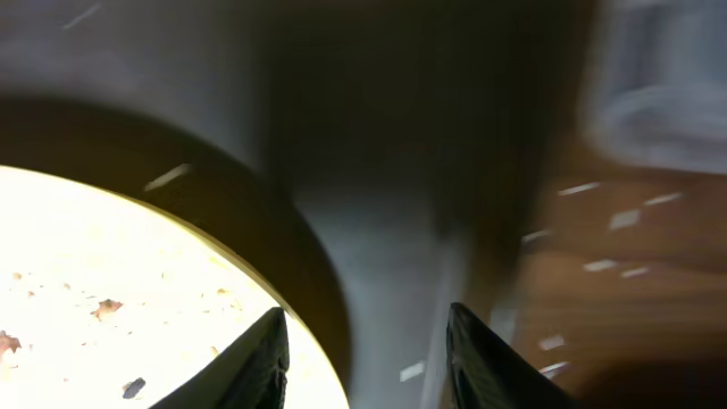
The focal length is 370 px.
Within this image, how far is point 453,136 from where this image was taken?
0.112 m

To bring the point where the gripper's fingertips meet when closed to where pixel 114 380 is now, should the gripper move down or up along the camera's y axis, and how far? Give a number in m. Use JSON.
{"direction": "down", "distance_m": 0.026}

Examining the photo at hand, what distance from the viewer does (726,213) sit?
135mm

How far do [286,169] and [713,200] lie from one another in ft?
0.500

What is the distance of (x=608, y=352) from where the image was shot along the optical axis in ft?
0.480

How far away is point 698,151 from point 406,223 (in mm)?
104

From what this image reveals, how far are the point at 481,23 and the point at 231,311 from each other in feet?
0.386

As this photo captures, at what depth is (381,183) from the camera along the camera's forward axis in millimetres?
113

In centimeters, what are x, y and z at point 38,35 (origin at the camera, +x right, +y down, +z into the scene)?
(-8.0, -4.2, 9.1)

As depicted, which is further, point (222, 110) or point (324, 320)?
point (324, 320)

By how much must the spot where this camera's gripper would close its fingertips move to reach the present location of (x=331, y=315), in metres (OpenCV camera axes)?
(-0.010, 0.003, 0.029)

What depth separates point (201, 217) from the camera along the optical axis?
0.110 meters

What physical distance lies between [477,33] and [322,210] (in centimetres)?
6.9

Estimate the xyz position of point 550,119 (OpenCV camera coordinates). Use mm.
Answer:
(60, -26, 115)

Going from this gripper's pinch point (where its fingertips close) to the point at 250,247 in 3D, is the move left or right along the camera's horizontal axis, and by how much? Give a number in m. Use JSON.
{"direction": "left", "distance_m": 0.034}

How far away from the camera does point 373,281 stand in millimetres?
122

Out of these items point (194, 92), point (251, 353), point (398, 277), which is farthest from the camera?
point (398, 277)

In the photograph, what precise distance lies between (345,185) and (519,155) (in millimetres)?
56

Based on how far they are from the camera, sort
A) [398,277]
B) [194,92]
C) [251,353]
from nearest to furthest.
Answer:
1. [251,353]
2. [194,92]
3. [398,277]

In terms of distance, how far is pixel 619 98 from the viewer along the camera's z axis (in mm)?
115

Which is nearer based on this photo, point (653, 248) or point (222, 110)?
point (222, 110)

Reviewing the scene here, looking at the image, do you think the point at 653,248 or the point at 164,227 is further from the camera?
the point at 653,248

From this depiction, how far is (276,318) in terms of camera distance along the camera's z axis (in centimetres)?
8.5

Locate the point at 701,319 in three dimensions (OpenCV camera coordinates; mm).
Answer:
(139, 47, 148)

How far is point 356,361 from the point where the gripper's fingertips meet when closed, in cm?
4.1

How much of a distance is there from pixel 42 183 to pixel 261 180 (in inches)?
2.39

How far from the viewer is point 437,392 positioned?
0.139 m
